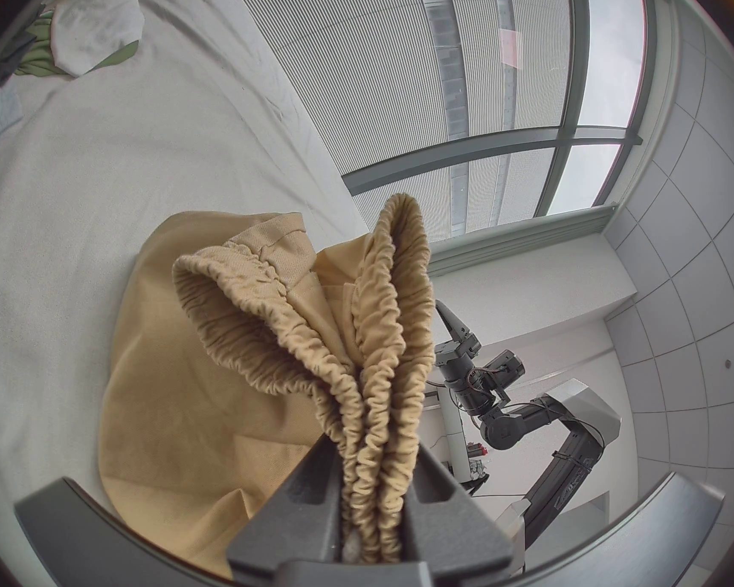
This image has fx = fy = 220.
Which of the two, the spot at <512, 137> or the spot at <503, 307>, is further from the camera?
The spot at <503, 307>
Is the spot at <535, 319> or the spot at <434, 142> the nearer one?
The spot at <434, 142>
distance camera the spot at <255, 129>
No need to be exact. Say it as you would aloud.
Thirty-five centimetres
From the spot at <353, 138>, how far is the spot at <434, 142>? No need to be exact. Say it as you would aloud.
Forty-nine centimetres
What is the Euclidean distance between the spot at <503, 307> and the spot at <535, 319>? No need to be exact. Say it as you would aloud.
Thirty-one centimetres
what is distance of the spot at <353, 138> to the camera
No need to be exact. Say it as you would aloud.
One hundred nine centimetres
Determine the distance from the spot at <378, 109> to the spot at <512, 137>. No need to be exact. Say it as you would aloud.
Eighty-six centimetres
Depth to the spot at <378, 109>, please. No need to be exact. Say it as you would aloud.
Ninety-six centimetres
